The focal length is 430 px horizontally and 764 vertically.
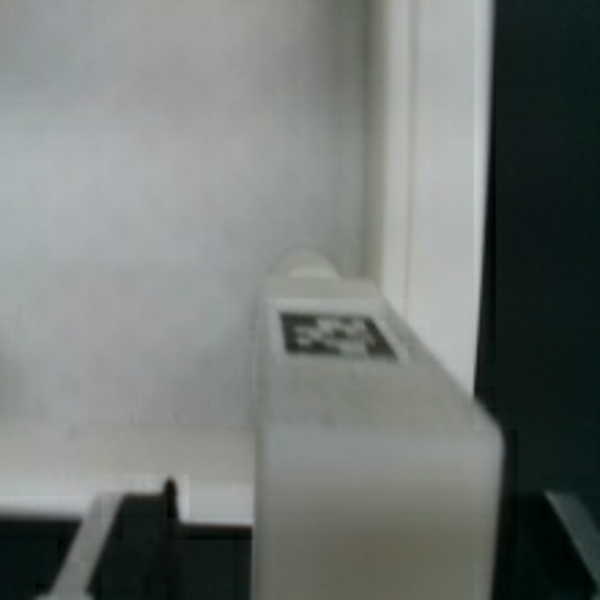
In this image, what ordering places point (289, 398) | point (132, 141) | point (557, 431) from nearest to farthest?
1. point (289, 398)
2. point (132, 141)
3. point (557, 431)

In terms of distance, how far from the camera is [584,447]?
0.526 feet

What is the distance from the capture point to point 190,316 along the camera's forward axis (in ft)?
0.466

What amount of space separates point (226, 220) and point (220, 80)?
0.081ft

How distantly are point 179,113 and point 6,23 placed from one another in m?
0.052

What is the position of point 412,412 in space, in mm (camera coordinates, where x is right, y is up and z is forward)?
(16, -9, 62)

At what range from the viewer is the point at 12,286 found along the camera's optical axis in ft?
0.446

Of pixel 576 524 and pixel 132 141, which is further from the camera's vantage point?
pixel 132 141

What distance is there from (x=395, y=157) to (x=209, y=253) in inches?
2.43

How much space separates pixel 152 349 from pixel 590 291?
153 millimetres

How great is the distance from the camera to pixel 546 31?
0.144 m

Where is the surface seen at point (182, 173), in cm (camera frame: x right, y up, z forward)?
(-3.7, 2.2, 13.7)

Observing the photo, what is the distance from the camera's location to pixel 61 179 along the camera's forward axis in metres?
0.134

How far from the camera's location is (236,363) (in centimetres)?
14.5

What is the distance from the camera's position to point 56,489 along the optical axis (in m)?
0.121

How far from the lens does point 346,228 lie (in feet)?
0.471

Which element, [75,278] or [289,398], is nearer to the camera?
[289,398]

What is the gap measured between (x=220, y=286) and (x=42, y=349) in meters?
0.057

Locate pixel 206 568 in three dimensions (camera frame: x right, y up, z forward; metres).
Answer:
(-0.032, -0.052, 0.151)

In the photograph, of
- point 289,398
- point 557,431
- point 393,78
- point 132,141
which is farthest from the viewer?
point 557,431

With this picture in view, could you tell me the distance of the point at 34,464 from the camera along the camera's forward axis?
0.128 metres

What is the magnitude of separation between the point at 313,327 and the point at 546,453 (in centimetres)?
11.6

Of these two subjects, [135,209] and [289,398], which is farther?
[135,209]
